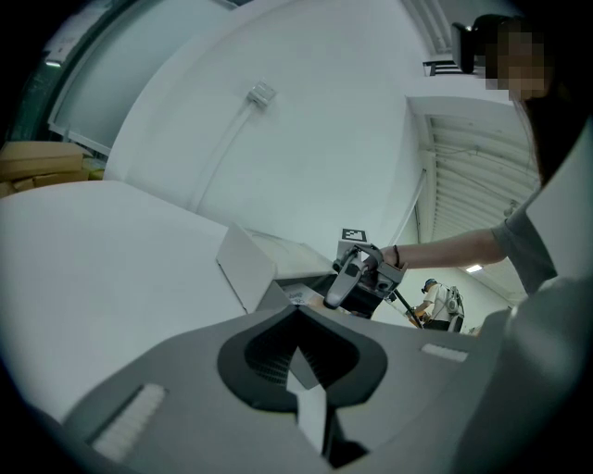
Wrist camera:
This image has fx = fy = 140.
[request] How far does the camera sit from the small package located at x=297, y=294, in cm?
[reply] 20.0 cm
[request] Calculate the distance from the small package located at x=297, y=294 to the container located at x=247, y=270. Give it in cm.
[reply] 8.2 cm
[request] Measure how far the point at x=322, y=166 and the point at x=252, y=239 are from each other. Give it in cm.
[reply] 61.4 cm
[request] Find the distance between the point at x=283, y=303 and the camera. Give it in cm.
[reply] 14.5 cm
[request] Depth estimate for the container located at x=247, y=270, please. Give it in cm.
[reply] 18.1 cm
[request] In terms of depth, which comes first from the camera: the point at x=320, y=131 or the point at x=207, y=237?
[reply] the point at x=207, y=237
